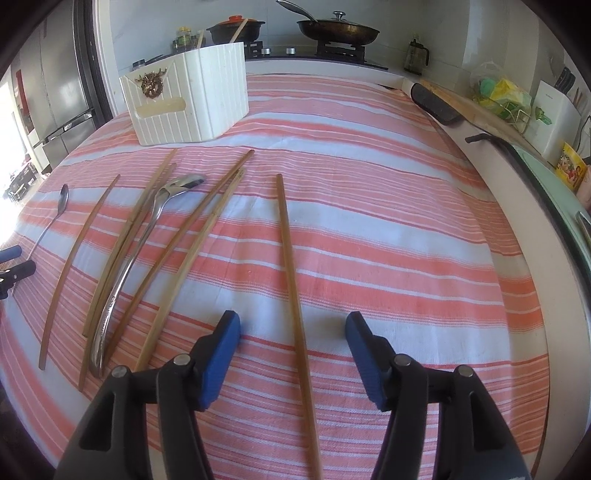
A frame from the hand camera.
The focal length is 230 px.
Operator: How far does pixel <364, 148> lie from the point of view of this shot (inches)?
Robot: approximately 8.9in
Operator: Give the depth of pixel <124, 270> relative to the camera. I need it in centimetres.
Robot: approximately 13.4cm
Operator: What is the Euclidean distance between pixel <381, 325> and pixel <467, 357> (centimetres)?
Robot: approximately 6.6cm
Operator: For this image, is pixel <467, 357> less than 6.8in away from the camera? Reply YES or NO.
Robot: YES
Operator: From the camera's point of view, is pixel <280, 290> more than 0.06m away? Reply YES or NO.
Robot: YES
